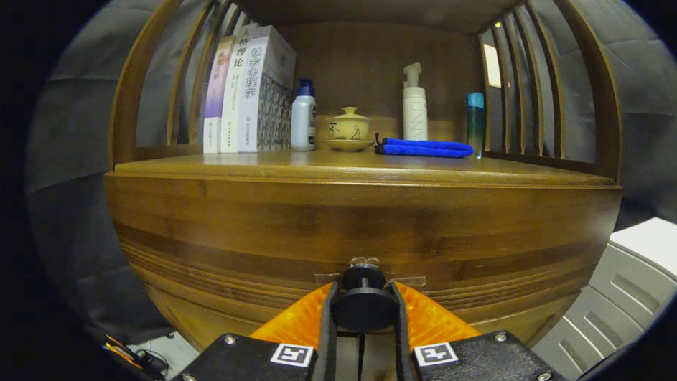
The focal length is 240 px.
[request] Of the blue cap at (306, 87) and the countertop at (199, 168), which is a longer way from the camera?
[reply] The blue cap.
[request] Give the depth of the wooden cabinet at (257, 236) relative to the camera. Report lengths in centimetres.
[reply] About 14.7 cm.
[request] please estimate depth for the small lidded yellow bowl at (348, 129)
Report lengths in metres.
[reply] About 0.356 m.
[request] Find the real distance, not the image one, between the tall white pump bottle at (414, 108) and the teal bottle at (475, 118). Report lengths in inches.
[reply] About 4.6 in.
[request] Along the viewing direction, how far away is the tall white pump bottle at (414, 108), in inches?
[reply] About 14.7 in.
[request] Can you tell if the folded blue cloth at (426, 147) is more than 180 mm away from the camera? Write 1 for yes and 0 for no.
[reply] 1
